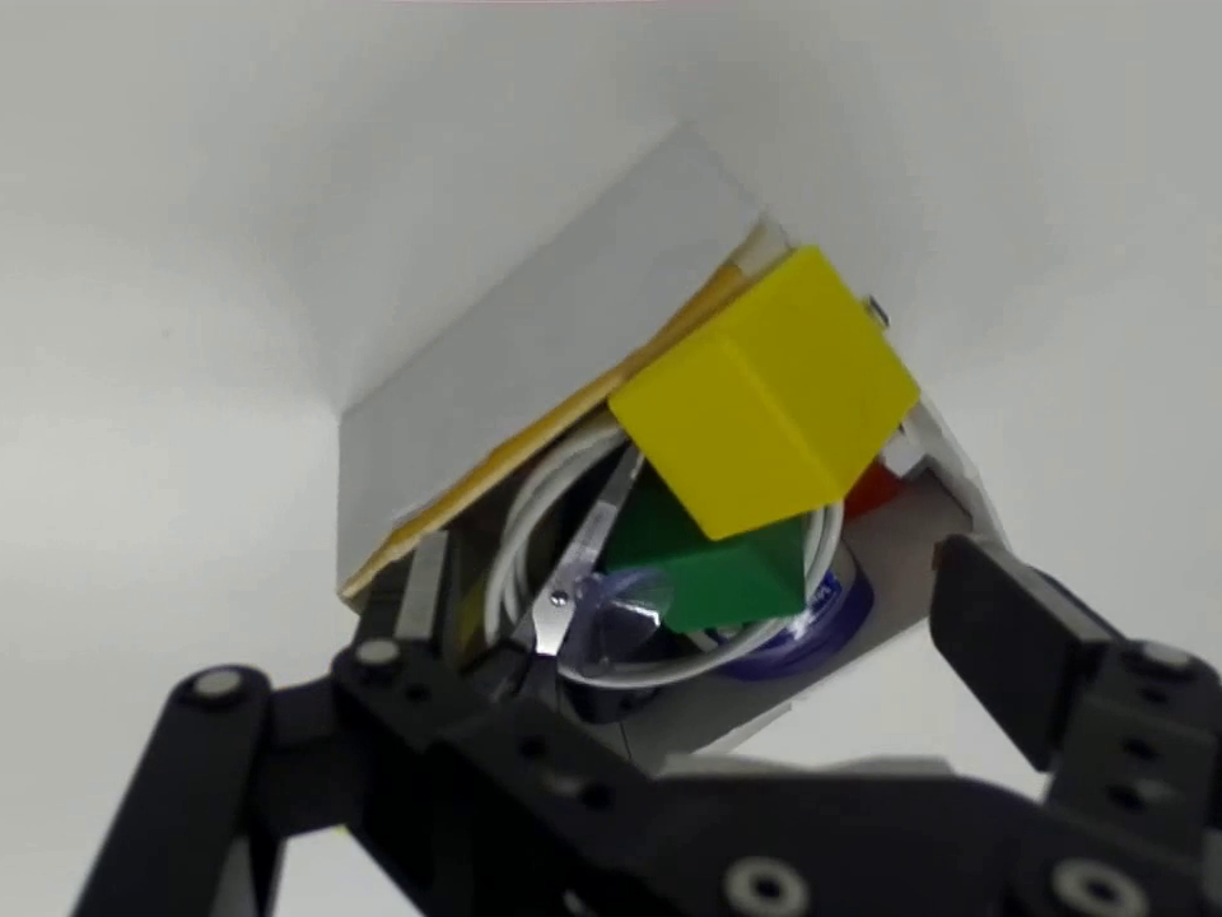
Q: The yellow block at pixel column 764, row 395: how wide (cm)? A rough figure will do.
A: Looks like 7 cm.
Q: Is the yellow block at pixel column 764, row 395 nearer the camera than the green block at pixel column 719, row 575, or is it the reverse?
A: The yellow block is closer to the camera.
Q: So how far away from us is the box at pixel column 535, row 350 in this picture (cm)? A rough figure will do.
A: That's 28 cm.
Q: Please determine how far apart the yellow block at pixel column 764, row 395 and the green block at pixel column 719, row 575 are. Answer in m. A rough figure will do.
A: Somewhere around 0.09 m.
